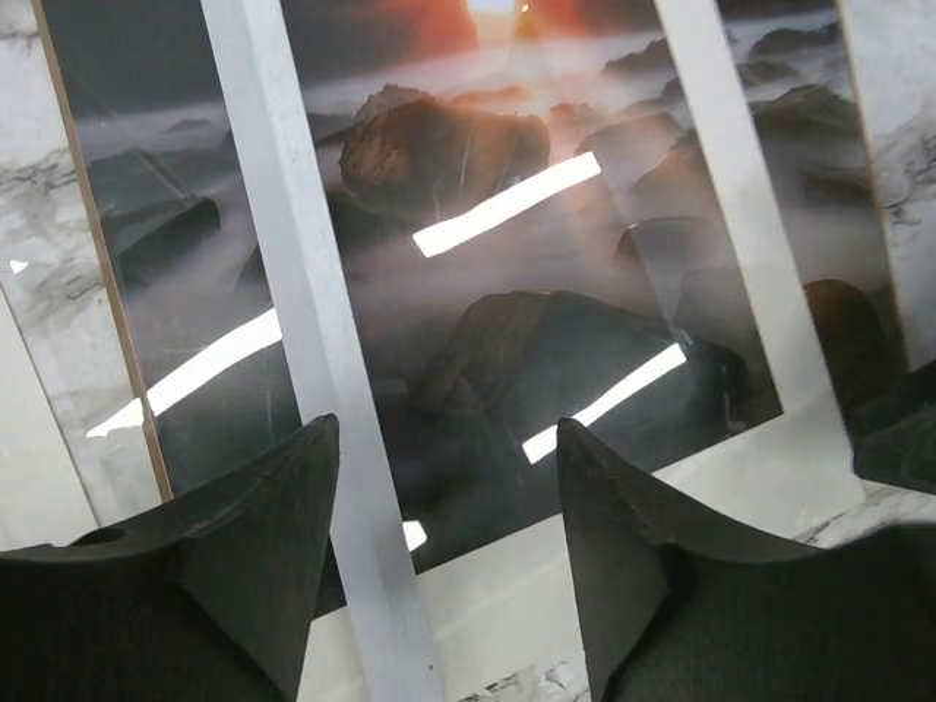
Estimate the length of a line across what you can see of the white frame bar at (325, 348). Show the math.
True size ≈ 2.5 cm
Edges: (287, 358), (357, 341)
Size in pixels = √((357 − 287)² + (358 − 341)²) = 72 px
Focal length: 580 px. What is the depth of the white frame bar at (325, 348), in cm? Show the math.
Depth = focal length × true size / size in pixels = 580 × 2.5 / 72 = 20.1 cm
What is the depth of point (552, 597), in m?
0.219
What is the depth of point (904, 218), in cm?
25.1
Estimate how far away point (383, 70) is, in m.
0.203
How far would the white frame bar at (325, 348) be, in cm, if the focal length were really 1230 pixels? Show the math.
Depth = focal length × true size / size in pixels = 1230 × 2.5 / 72 = 42.7 cm
